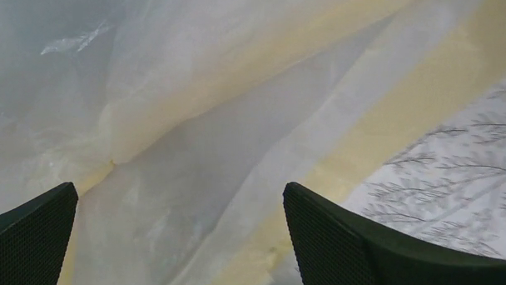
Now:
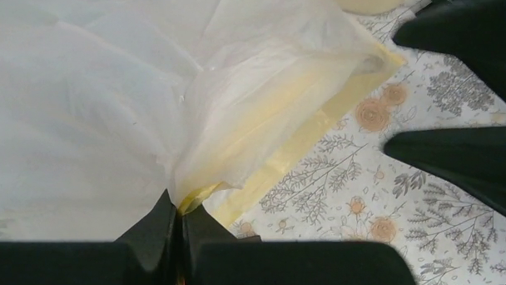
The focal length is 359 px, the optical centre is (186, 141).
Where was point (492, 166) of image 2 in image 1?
moved
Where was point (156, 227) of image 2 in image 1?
on the gripper
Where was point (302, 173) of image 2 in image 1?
[439, 185]
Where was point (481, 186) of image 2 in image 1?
moved
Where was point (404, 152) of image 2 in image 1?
moved
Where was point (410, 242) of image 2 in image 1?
out of view
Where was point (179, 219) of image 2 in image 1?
on the gripper
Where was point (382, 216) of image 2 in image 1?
out of view
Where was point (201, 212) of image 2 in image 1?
on the gripper
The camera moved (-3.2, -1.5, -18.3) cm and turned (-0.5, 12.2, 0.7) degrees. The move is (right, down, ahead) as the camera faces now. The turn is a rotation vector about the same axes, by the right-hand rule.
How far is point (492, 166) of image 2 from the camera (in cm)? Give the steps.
In image 1: it moved, so can't triangulate
Estimated depth ≈ 12.3 cm
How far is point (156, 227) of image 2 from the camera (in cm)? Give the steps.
In image 1: it moves with the camera, so can't triangulate
Estimated depth ≈ 9.7 cm
